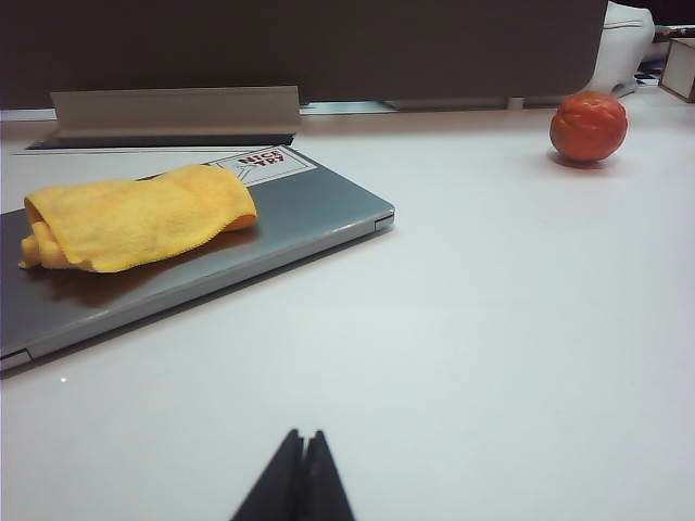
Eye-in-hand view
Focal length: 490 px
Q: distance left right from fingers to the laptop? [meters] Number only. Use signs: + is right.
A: -0.051
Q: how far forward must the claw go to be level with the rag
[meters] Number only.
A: 0.266
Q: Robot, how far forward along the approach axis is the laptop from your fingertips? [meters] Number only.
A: 0.336
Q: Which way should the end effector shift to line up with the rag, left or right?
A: left
